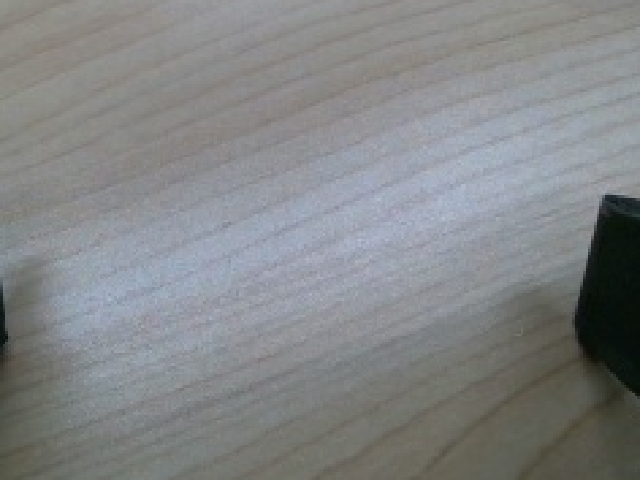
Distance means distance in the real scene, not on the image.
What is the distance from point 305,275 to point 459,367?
2.8cm

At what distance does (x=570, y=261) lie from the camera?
0.109m

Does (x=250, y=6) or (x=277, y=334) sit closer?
(x=277, y=334)

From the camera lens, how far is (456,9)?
0.126 metres

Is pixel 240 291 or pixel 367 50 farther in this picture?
pixel 367 50

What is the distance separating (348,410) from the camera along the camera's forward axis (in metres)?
0.095

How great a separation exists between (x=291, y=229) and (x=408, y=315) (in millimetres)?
24

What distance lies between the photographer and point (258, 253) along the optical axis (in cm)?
10.2

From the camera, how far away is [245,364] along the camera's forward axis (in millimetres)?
95

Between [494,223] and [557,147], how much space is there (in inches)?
0.83

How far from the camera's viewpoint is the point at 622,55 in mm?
127

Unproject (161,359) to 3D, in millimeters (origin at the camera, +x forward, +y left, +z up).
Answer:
(93, 26, -19)

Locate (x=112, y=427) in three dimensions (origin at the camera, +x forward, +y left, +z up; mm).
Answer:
(89, 32, -29)

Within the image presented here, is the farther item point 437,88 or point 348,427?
point 437,88

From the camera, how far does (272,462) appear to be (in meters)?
0.090

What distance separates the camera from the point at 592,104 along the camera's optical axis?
12.1 cm

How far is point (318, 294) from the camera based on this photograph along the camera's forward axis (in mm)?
101

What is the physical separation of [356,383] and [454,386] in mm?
15

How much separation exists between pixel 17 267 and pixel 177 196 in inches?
1.19

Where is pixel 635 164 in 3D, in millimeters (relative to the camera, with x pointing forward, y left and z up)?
(118, -57, 14)
